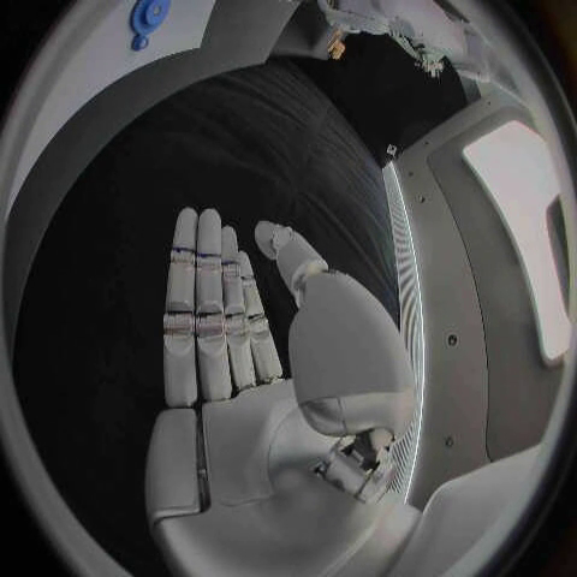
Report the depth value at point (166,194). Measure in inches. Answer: 17.0 in
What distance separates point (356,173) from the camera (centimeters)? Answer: 137.1 cm
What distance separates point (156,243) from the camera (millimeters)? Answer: 402 mm
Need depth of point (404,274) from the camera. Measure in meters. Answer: 1.682 m
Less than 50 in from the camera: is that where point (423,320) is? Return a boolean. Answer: False
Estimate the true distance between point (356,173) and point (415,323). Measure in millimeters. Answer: 1554 mm
